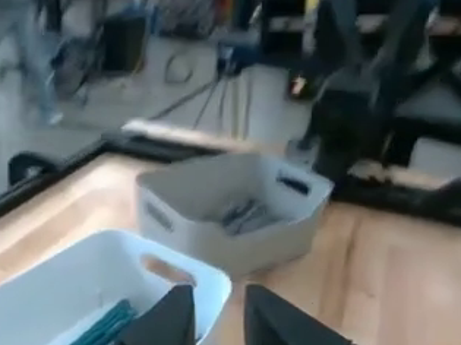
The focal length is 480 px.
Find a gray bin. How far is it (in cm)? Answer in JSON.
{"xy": [201, 239], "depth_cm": 46.6}
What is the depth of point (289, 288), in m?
0.528
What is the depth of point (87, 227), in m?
0.621
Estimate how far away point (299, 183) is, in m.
0.593
